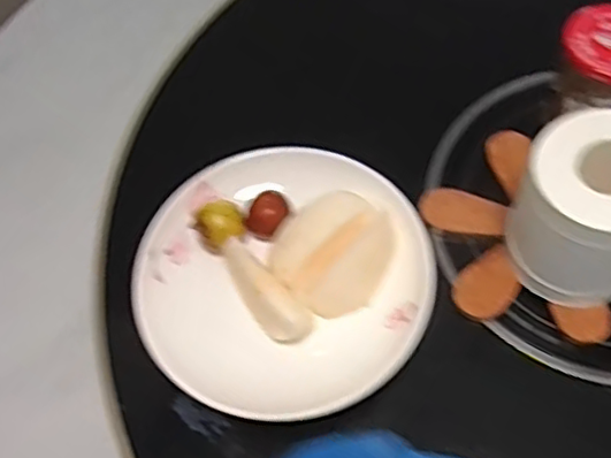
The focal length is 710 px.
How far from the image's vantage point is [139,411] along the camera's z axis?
0.496m

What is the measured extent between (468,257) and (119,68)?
415mm

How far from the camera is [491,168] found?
556 millimetres

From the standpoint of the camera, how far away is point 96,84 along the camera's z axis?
0.713 m

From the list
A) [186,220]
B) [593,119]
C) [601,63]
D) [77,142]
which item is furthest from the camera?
[77,142]

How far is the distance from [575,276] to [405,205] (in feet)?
0.418

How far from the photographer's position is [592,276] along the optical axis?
0.486 meters

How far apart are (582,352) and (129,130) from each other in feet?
1.343

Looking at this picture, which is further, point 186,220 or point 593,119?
point 186,220

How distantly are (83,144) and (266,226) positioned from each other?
0.246 m

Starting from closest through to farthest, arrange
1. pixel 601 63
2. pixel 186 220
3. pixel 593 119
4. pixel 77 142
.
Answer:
pixel 593 119, pixel 601 63, pixel 186 220, pixel 77 142

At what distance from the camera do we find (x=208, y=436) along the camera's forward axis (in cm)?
48.8

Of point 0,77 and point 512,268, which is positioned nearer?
point 512,268

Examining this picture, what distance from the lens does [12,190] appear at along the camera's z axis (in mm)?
659

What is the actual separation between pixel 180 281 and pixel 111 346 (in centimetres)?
7.0

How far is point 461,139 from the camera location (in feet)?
1.920

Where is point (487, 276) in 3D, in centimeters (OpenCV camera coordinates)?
(13.1, 3.4, 51.2)

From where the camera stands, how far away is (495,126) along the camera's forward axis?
58.2 cm

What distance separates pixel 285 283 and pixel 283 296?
0.032 metres

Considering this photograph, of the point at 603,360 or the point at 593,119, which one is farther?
the point at 603,360

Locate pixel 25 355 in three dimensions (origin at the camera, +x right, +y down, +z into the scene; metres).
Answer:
(-0.228, 0.103, 0.576)

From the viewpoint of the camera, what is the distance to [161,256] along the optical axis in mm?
531

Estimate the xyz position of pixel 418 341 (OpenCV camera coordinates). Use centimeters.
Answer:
(7.5, 7.5, 47.2)
